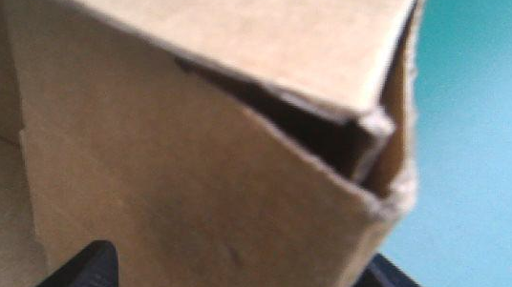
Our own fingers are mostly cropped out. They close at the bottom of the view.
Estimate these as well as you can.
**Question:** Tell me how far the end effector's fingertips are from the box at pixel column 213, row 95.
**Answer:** around 0.06 meters

